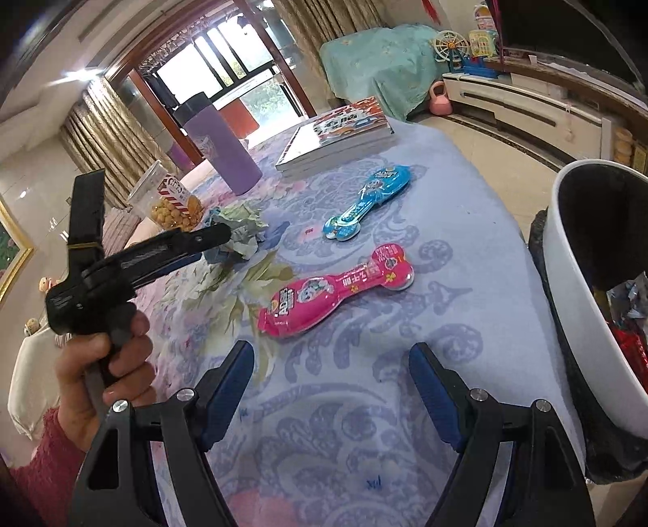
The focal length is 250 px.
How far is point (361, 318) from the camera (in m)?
0.137
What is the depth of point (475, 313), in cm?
10.7
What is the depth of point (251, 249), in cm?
22.5
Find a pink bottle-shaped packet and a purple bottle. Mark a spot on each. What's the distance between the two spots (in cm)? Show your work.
Pink bottle-shaped packet: at (307, 300), depth ~ 13.9 cm
Purple bottle: at (197, 116), depth ~ 26.9 cm
Offset across the image ~ 30.6 cm
Depth offset = 26.9 - 13.9 = 13.0 cm
Total distance = sqrt(offset across the image**2 + depth offset**2) = sqrt(30.6**2 + 13.0**2) = 33.2 cm
